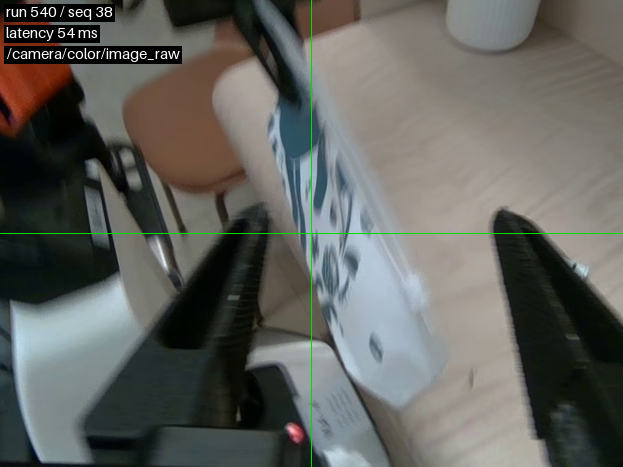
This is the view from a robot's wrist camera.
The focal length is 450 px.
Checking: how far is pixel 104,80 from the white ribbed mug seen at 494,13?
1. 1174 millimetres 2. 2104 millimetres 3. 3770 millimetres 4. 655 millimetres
2

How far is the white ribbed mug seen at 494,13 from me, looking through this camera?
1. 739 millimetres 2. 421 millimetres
2

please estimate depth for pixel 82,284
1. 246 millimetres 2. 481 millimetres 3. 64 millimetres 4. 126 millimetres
1

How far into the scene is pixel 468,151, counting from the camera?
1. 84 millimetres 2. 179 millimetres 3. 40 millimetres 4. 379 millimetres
4

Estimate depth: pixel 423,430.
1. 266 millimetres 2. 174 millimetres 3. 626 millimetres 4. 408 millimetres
1

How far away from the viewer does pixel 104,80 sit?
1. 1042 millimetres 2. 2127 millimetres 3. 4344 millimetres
2

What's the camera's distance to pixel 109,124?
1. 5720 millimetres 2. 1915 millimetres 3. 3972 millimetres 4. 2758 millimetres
2

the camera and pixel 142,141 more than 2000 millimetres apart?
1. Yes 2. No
2

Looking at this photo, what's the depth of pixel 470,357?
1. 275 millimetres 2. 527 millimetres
1

